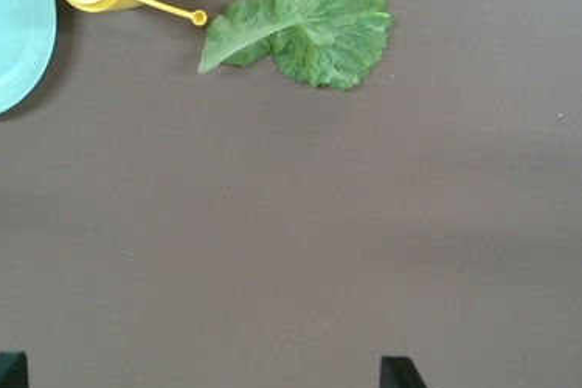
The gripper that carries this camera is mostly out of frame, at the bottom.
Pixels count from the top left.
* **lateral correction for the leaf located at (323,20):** right
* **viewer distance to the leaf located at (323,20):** 51.6 cm
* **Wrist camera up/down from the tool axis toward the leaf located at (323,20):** up
